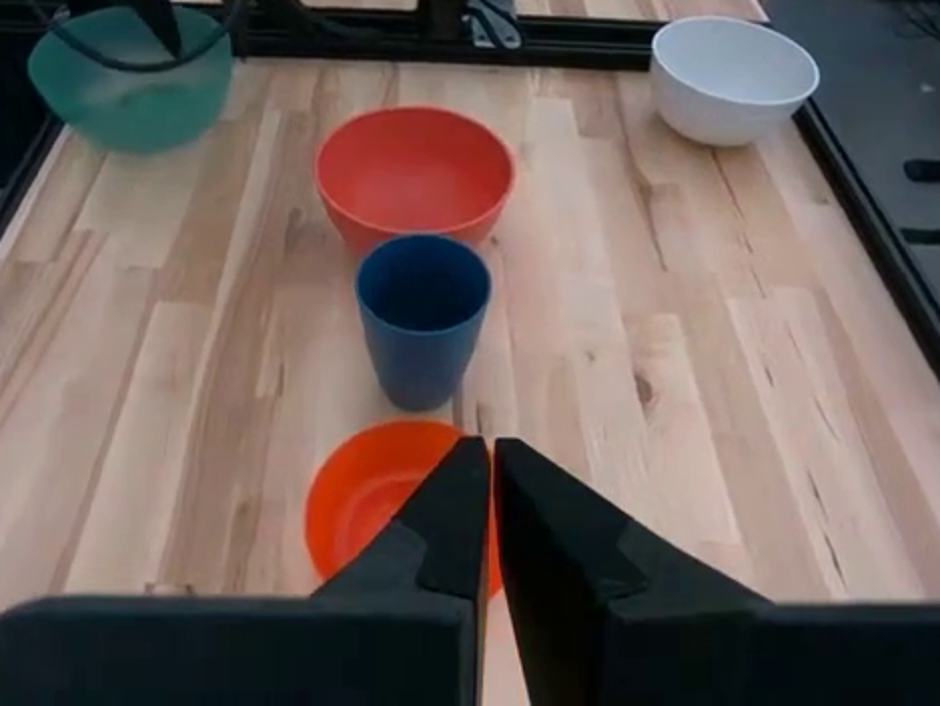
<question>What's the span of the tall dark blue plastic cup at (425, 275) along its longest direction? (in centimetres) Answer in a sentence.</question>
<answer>End to end, the tall dark blue plastic cup at (425, 275) spans about 10.6cm.</answer>
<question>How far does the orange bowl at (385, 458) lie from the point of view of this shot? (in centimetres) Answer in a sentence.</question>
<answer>The orange bowl at (385, 458) lies at roughly 39.7cm from the camera.</answer>
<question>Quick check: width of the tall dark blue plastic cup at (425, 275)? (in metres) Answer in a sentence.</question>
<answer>In reality, the tall dark blue plastic cup at (425, 275) is 0.075m wide.</answer>
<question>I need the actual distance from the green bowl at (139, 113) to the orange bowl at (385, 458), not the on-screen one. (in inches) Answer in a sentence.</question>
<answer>Going straight from the green bowl at (139, 113) to the orange bowl at (385, 458) covers 14.9in.</answer>
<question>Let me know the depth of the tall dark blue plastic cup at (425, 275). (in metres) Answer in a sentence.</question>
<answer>The tall dark blue plastic cup at (425, 275) has a depth from the camera of 0.411m.</answer>
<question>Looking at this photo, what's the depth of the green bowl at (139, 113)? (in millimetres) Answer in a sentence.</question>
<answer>The range from the camera to the green bowl at (139, 113) is 552mm.</answer>
